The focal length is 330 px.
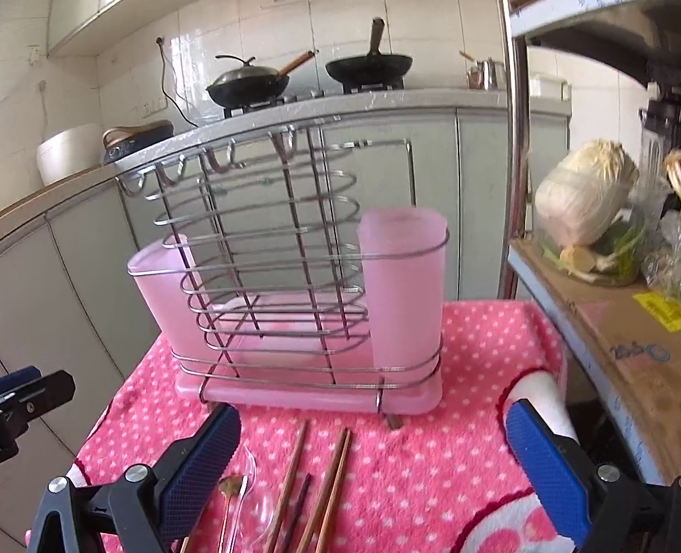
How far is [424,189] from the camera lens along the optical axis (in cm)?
94.6

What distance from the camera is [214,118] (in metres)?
1.39

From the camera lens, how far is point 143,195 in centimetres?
101.0

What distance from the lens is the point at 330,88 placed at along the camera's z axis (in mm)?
1306

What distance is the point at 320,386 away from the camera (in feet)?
0.88

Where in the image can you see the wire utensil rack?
[276, 255]

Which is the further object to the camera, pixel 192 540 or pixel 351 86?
pixel 351 86

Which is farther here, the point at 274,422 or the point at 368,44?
the point at 368,44

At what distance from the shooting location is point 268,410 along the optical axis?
29.9cm

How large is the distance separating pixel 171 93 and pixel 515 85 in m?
1.59

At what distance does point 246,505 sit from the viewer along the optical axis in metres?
0.21

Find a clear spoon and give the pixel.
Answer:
(244, 497)

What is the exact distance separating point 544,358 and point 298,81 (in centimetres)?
146.6

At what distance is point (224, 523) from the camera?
0.19 metres

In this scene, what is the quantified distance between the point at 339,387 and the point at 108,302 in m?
1.05

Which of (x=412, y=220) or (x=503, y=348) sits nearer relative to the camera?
(x=412, y=220)

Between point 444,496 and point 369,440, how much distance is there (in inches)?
3.22

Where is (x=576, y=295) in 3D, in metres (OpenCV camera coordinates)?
(0.289, 0.017, 0.330)

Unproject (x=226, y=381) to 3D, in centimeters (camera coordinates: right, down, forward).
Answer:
(-11.1, 9.8, 29.2)
